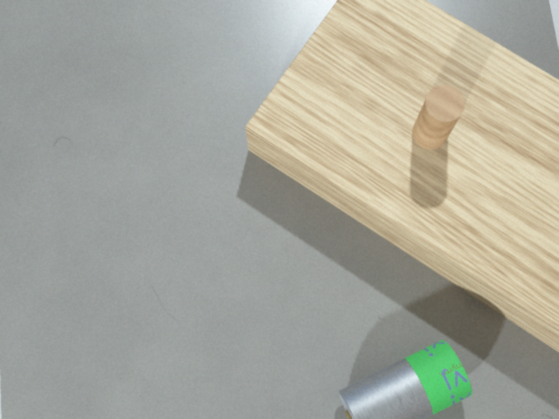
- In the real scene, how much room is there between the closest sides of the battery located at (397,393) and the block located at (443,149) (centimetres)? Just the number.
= 2.7
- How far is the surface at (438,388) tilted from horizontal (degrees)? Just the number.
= 18
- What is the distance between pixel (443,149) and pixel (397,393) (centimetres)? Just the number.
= 10.4
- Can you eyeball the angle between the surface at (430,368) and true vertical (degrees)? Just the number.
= 69
